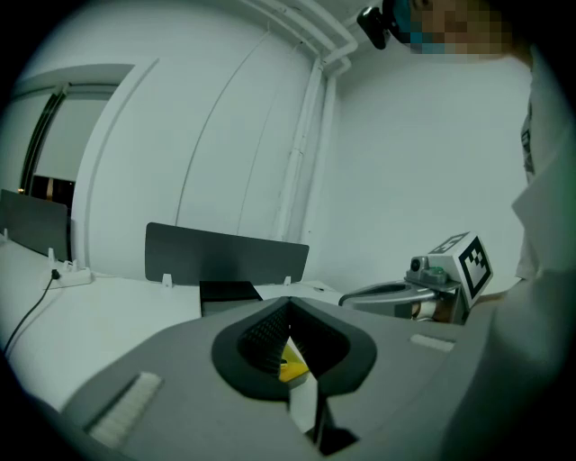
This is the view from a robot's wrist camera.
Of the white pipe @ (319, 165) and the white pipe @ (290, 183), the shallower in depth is the white pipe @ (290, 183).
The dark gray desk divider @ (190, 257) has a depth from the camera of 0.469 m.
